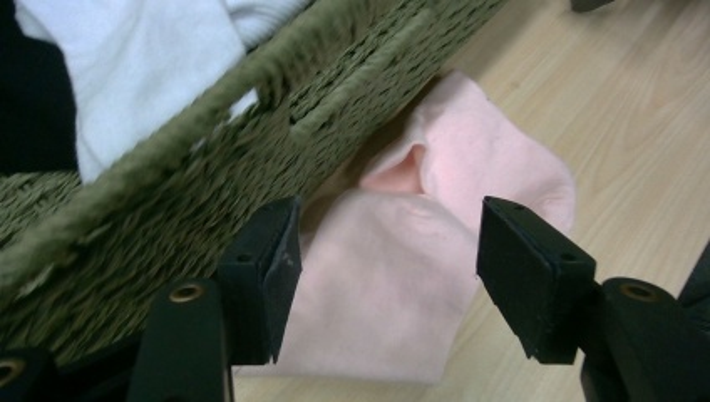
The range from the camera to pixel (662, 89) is 25.0 cm.
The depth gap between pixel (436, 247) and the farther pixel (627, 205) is 5.7 cm.
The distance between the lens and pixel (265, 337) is 7.3 cm.
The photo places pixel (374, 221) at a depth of 17.1 cm.
